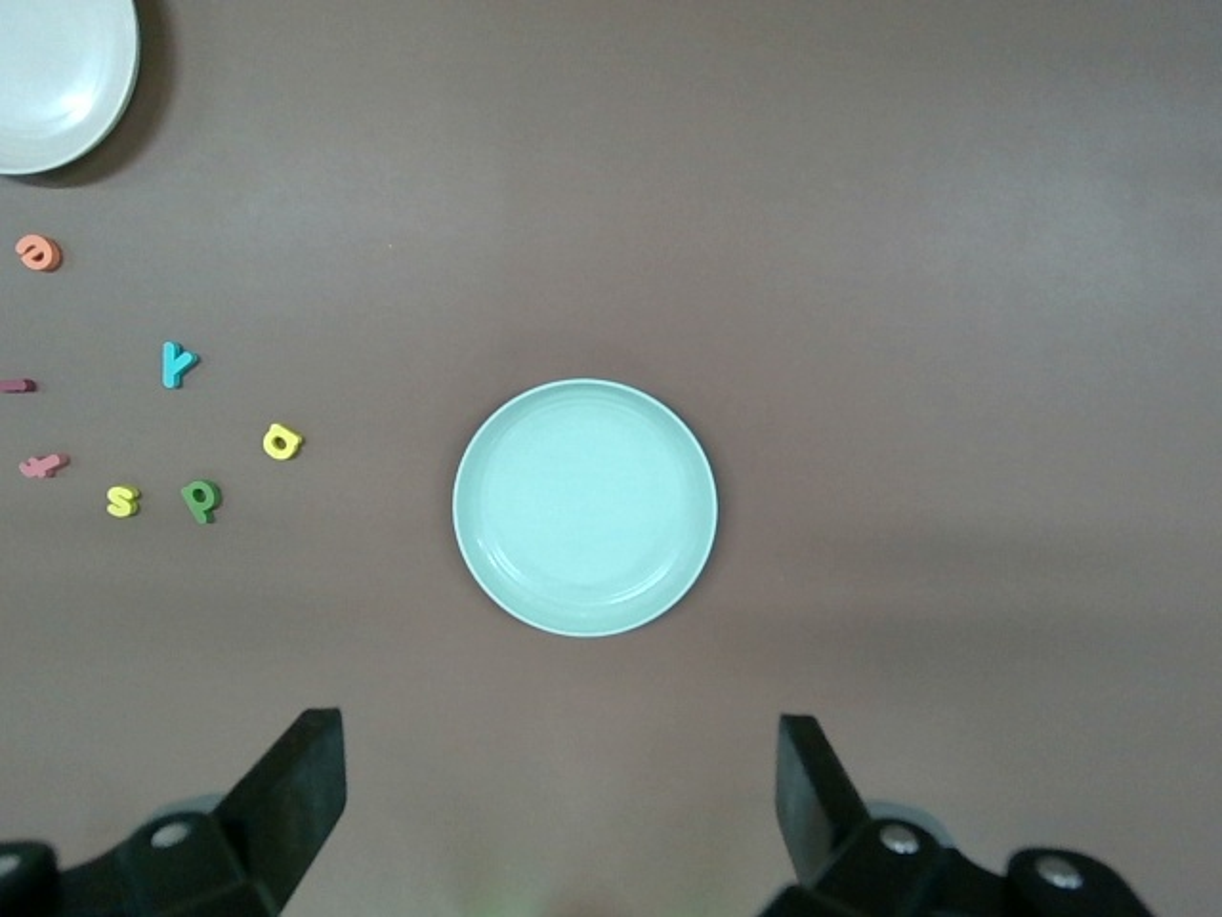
the green plate breadth: 0.200 metres
viewer distance to the green plate: 0.573 metres
